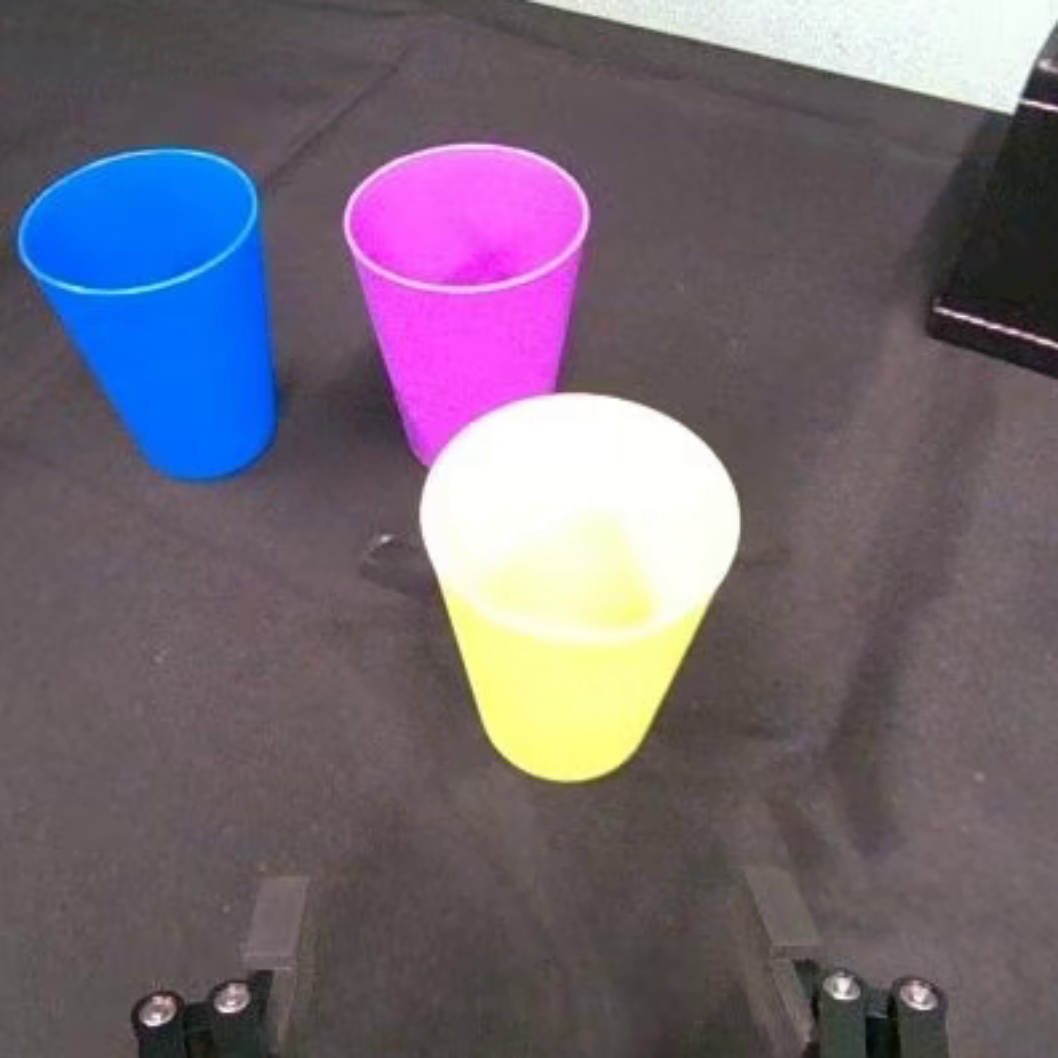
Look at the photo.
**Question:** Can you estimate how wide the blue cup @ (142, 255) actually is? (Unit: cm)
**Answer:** 5.5 cm

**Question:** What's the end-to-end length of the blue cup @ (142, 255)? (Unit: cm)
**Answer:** 9.2 cm

